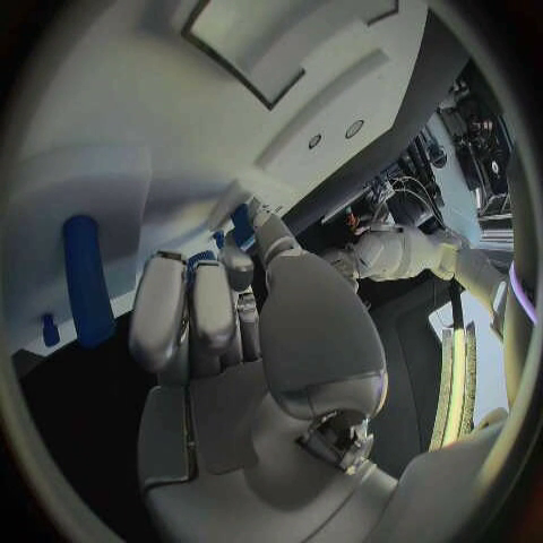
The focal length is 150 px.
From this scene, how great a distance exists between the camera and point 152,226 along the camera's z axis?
0.268ft

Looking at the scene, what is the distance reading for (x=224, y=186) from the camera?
0.328 feet

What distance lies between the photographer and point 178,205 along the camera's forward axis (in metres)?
0.09

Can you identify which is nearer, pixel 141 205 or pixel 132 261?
pixel 141 205

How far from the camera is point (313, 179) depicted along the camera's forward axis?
0.18m

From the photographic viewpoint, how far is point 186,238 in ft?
0.42

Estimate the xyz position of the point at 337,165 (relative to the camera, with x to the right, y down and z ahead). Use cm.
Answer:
(9.6, -11.8, 18.0)

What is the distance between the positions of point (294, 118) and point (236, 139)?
0.126 ft

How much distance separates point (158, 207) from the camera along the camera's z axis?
0.243 ft

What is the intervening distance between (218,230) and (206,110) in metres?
0.12

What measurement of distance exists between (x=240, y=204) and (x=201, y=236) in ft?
0.17

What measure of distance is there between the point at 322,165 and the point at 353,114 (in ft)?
0.22

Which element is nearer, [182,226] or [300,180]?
[182,226]

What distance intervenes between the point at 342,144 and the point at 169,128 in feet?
0.52

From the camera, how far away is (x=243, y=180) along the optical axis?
10.8 centimetres

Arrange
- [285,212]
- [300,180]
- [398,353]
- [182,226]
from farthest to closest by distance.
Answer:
1. [398,353]
2. [285,212]
3. [300,180]
4. [182,226]

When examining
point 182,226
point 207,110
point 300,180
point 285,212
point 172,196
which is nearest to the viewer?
point 207,110

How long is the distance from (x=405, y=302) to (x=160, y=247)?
2797 millimetres

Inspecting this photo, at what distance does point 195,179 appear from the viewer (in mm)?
77

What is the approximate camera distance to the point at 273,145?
0.294 ft

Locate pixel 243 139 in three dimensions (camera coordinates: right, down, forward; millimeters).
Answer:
(-14, -59, 73)

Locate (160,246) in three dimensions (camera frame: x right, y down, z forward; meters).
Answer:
(-0.087, -0.017, 0.105)
